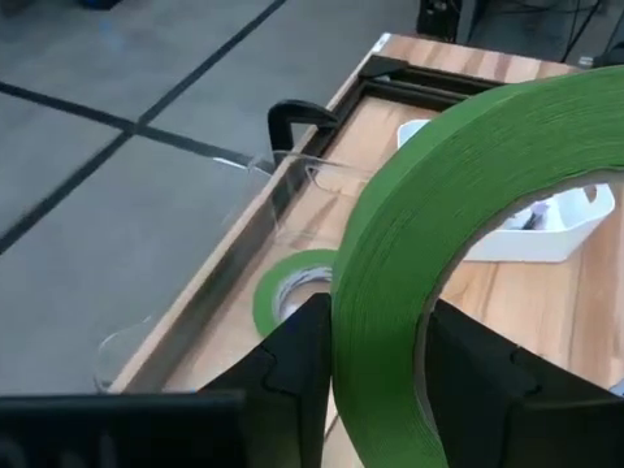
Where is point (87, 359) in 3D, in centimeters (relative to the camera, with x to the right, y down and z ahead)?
(-68.7, 38.6, 133.1)

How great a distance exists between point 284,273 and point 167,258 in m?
1.23

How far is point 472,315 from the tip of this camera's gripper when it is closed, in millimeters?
324

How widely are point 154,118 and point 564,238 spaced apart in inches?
80.82

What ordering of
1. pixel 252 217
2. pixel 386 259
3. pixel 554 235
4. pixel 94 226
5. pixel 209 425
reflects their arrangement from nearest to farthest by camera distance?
pixel 209 425 → pixel 386 259 → pixel 554 235 → pixel 252 217 → pixel 94 226

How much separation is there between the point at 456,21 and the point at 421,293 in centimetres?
236.7

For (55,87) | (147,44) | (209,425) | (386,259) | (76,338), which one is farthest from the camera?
(147,44)

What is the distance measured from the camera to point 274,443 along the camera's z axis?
4.4 cm

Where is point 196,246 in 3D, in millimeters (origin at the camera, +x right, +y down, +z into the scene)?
(-415, 46, 1564)

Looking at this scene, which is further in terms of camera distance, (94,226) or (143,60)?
(143,60)

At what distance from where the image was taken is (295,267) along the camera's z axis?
1.372ft

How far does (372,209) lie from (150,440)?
0.206 feet

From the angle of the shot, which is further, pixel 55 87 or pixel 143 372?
pixel 55 87

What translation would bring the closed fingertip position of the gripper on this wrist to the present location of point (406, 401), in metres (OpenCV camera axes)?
(0.003, 0.017, -0.016)

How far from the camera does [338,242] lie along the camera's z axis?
1.524ft

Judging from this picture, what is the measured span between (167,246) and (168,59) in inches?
54.38

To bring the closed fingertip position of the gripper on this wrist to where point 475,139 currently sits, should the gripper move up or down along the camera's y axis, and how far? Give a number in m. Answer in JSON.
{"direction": "up", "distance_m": 0.038}

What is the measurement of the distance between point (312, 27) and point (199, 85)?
2.644ft

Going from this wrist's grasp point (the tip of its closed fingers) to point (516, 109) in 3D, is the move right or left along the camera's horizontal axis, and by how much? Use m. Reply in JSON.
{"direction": "right", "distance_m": 0.021}

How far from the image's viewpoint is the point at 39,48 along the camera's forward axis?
262.2cm

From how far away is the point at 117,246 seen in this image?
1598mm

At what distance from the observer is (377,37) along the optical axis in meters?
2.40

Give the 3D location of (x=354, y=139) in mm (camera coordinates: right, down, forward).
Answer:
(58, -128, 574)

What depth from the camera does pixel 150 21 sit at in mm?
2763

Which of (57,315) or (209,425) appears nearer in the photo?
(209,425)

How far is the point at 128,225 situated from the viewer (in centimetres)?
165.9

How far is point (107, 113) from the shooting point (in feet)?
7.06
